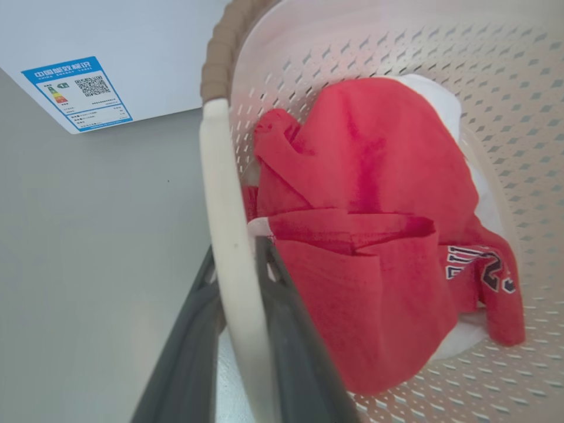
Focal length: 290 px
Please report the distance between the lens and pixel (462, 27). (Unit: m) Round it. 0.20 metres.
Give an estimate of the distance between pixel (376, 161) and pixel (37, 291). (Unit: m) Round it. 0.39 metres.
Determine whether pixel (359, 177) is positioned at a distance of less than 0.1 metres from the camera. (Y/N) N.
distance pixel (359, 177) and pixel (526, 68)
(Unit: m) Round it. 0.16 metres.
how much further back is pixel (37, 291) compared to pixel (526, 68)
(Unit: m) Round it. 0.08 metres.
